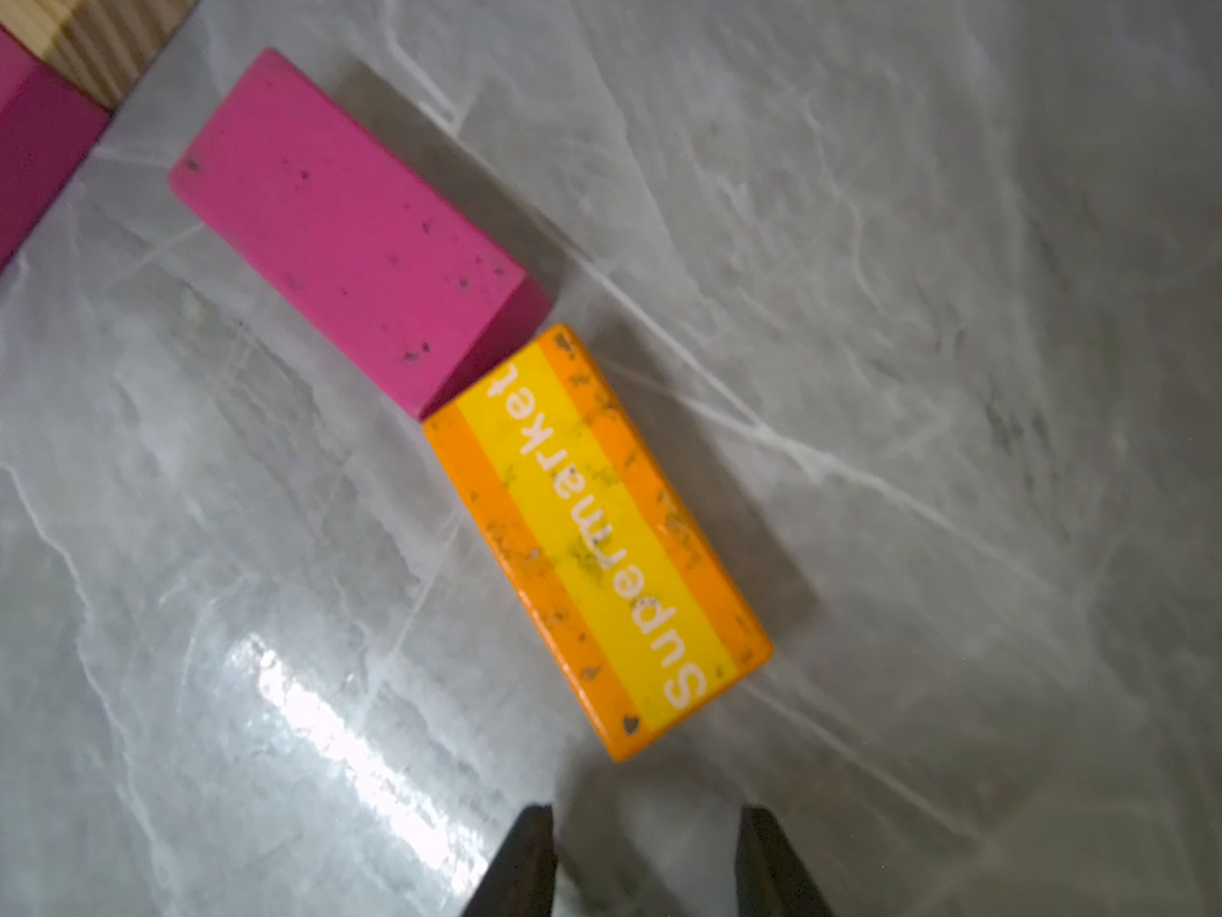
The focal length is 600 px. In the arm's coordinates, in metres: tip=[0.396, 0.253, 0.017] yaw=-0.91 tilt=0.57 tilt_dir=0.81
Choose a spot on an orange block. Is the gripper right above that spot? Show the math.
Orange block: at (596, 545)
Where the gripper would land: (651, 828)
Offset right in the picture ~ -0.008 m
Offset up in the picture ~ 0.044 m
Picture right, in the arm's axes = (cos(yaw), sin(yaw)) = (cos(-0.91), sin(-0.91)) = (0.614, -0.790)
Picture up, in the arm's axes = (-sin(yaw), cos(yaw)) = (0.790, 0.614)
Move = offset right * picture right + offset up * picture up = -0.008 * (0.614, -0.790) + 0.044 * (0.790, 0.614) = (0.030, 0.033) m
New position = tip + move = (0.396, 0.253) + (0.030, 0.033) = (0.426, 0.286) m
Distance to move = sqrt(0.030**2 + 0.033**2) = 0.045 m
Lined up (within 0.02 m)? 0.045 >= 0.02, so no
